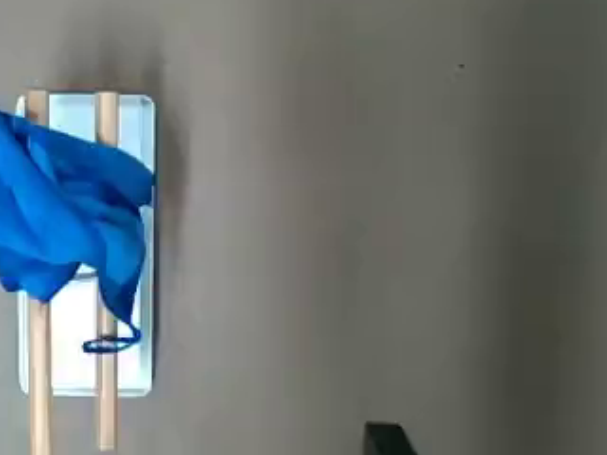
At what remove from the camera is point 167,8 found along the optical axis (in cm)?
54.6

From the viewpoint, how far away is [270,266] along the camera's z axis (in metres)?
0.591

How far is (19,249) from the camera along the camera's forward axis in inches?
15.47

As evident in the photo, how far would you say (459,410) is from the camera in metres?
0.635

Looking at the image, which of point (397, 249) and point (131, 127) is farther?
point (397, 249)

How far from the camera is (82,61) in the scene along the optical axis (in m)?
0.541

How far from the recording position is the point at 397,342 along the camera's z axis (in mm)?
617

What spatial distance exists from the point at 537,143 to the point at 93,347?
0.377 metres

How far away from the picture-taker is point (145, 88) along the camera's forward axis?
553mm

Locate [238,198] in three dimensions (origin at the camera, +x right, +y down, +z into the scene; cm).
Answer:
(-5.2, -2.3, 57.8)

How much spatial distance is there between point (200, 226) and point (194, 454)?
7.45 inches

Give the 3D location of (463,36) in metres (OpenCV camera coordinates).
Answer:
(0.122, -0.148, 0.587)

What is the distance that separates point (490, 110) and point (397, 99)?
0.074 meters

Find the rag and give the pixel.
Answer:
[48, 207]

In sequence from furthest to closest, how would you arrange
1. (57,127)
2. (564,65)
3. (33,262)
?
(564,65) → (57,127) → (33,262)

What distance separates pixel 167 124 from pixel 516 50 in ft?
0.909

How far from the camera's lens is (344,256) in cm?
59.9

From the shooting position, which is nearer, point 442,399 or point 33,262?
point 33,262
